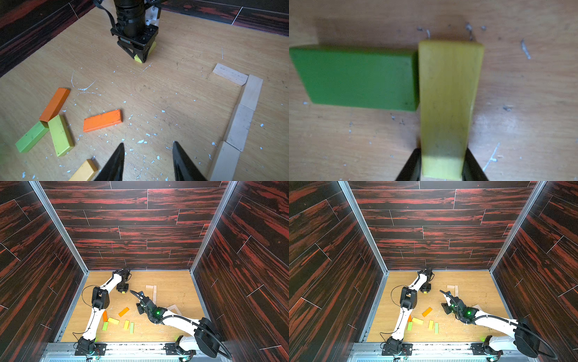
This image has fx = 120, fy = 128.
What's the camera depth reading for the spot at column 530, row 116? Roughly is fine.
Answer: The scene depth at the spot at column 530, row 116 is 3 inches.
The spot at column 360, row 30 nearer to the lens than the spot at column 532, row 163?
Answer: Yes
Check which of the spot at column 544, row 56 and the spot at column 407, row 162 is farther from the camera.
Answer: Ranking the spot at column 544, row 56 and the spot at column 407, row 162 by depth, the farther comes out as the spot at column 407, row 162.
the spot at column 456, row 137 further than 1 inch from cam
Answer: Yes
What's the camera's distance to the spot at column 462, row 173? Roughly is fine.
Answer: The spot at column 462, row 173 sits 3 inches from the camera.
How far is the spot at column 544, row 56 to the spot at column 360, row 30? Roughly is fine.
Answer: The distance separating the spot at column 544, row 56 and the spot at column 360, row 30 is roughly 4 inches.
